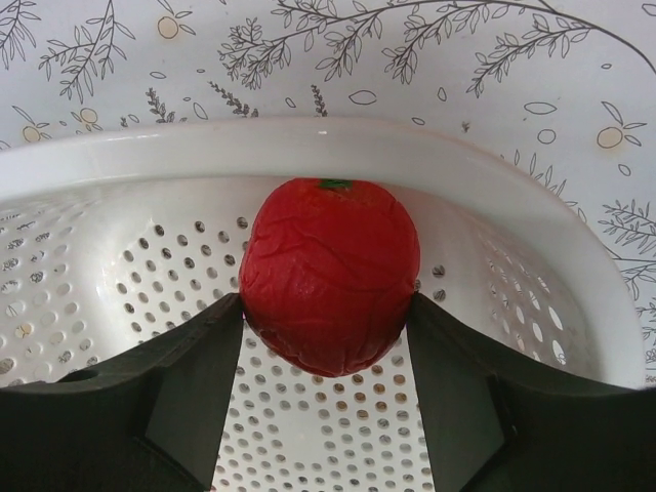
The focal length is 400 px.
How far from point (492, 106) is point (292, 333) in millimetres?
112

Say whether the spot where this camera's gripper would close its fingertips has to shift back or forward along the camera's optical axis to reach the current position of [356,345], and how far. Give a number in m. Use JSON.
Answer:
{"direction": "back", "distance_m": 0.022}

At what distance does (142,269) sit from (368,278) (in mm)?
133

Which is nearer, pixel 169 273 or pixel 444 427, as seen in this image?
pixel 444 427

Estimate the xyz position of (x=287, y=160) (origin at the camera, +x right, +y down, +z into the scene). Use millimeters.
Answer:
(-8, -19, 83)

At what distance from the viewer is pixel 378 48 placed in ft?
0.49

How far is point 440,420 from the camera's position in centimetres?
10.3

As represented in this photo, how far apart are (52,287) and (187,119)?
0.10 m

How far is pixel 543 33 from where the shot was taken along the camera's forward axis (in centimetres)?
14.0

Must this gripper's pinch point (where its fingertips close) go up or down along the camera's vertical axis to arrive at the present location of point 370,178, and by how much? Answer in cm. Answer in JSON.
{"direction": "up", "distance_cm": 3.4}

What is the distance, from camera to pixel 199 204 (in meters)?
0.18

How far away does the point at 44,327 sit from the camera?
188 millimetres

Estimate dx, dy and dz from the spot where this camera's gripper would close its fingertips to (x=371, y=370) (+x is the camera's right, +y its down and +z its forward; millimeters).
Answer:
(23, 42, 55)

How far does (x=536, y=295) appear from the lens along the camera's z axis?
11.9cm

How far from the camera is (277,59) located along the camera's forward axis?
0.16m

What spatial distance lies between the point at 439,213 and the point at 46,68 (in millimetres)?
181

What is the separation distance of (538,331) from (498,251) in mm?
30

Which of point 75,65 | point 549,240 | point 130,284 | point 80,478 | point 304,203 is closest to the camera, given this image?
point 80,478

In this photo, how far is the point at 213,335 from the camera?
0.11 meters

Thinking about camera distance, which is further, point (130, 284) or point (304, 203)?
point (130, 284)

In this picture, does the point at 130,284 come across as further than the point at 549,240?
Yes

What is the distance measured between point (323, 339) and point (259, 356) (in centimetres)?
9.8

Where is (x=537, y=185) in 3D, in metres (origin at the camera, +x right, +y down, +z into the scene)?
(0.041, -0.013, 0.079)

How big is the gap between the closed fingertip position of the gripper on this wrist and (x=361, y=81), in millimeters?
86

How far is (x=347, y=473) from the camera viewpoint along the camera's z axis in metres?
0.24

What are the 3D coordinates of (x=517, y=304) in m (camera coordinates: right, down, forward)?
(0.066, 0.019, 0.140)

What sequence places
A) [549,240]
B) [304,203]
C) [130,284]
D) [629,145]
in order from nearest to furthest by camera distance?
[549,240], [304,203], [629,145], [130,284]
